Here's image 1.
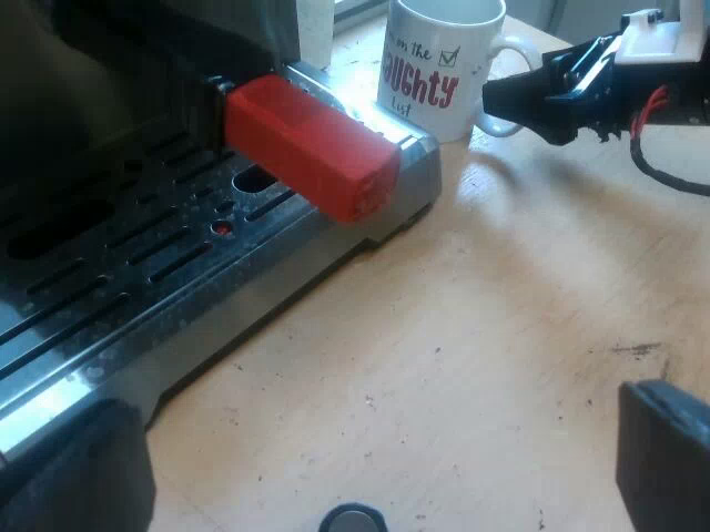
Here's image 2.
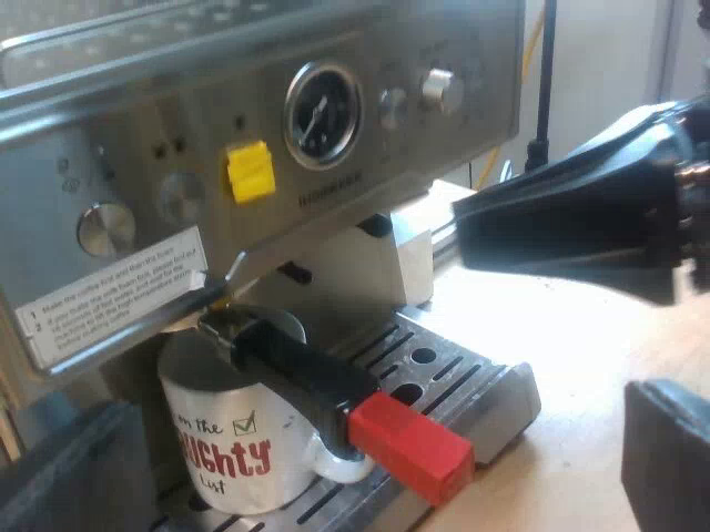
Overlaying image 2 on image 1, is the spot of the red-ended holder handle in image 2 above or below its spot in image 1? Below
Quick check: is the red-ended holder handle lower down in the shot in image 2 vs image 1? Yes
